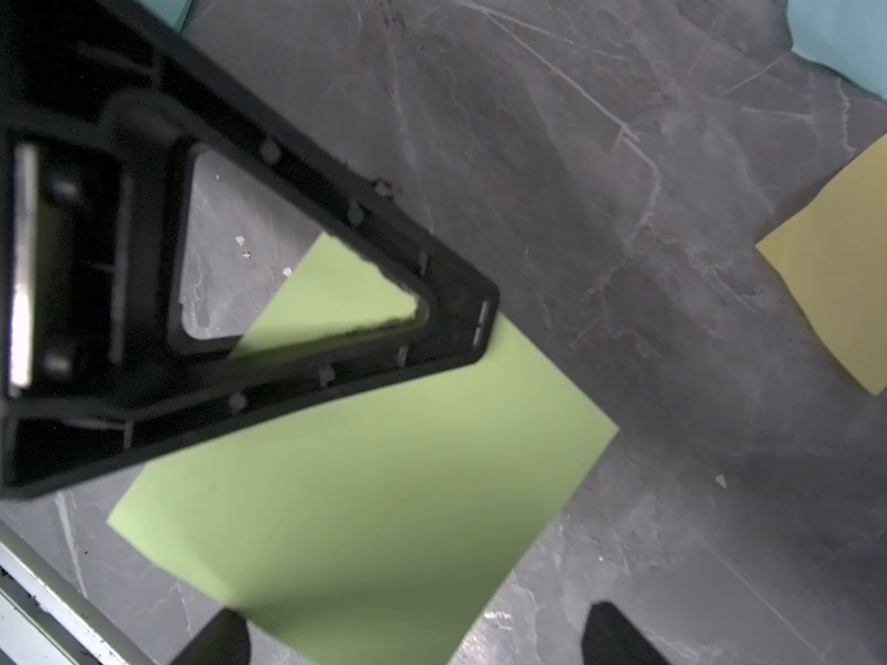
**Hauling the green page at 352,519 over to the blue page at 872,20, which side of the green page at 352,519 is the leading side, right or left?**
right

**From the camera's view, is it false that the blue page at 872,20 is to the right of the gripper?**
no

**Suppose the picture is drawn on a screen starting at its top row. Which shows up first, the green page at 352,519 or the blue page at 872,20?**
the blue page

